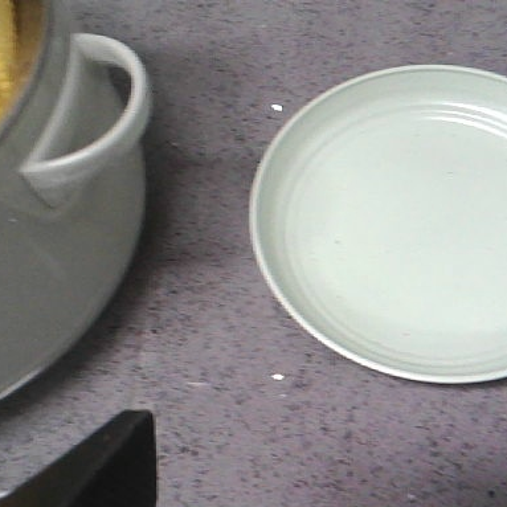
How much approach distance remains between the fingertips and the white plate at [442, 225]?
Looks like 25.1 centimeters.
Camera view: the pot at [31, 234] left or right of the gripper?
It's left for the pot at [31, 234].
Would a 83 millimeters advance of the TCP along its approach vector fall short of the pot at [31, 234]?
Yes
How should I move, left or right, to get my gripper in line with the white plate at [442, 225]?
For the white plate at [442, 225], it's right.
